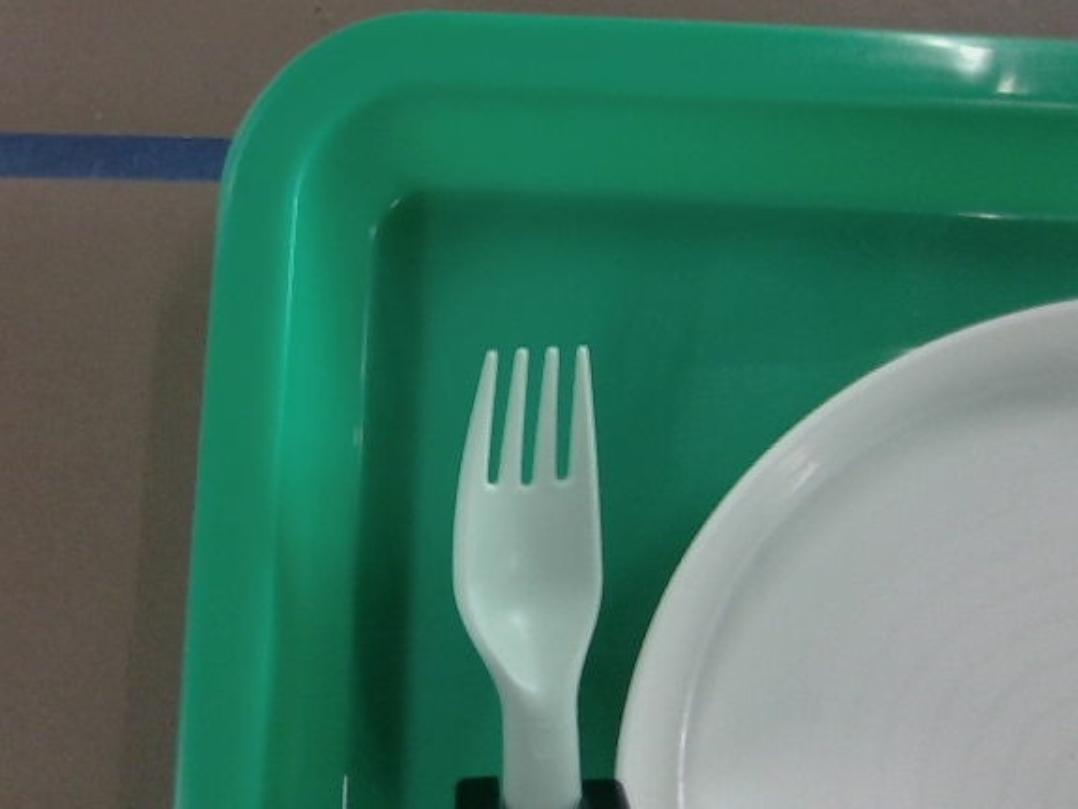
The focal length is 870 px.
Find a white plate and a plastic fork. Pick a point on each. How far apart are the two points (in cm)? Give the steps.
White plate: at (891, 622), depth ≈ 17.0 cm
Plastic fork: at (528, 566), depth ≈ 14.6 cm
Gap in the image plane ≈ 7.4 cm
Depth gap = 17.0 − 14.6 = 2.4 cm
Straight-line distance = √(gap in the image plane² + depth gap²) = √(7.4² + 2.4²) = 7.8 cm
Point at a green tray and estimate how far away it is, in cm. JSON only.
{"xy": [283, 474], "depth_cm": 15.1}
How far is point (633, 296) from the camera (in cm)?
18.0
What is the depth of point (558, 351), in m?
0.178
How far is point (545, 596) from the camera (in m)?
0.143
